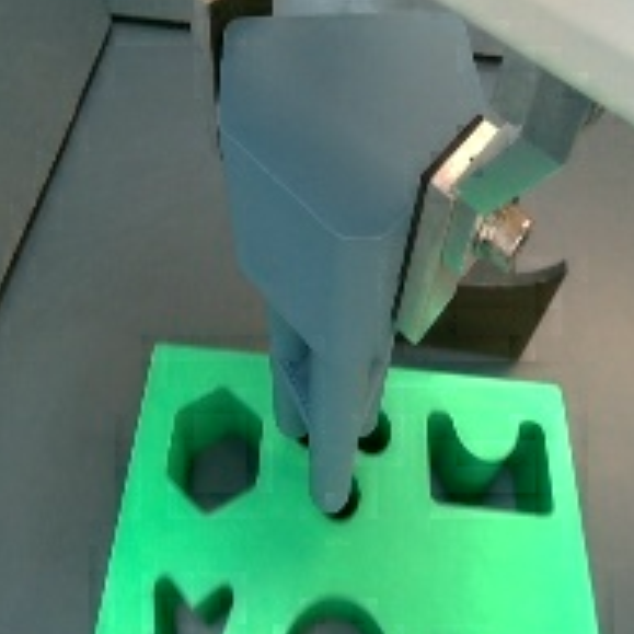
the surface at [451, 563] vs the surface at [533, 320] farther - The surface at [533, 320]
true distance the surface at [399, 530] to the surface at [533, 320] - 14cm
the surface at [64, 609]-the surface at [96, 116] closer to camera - The surface at [64, 609]
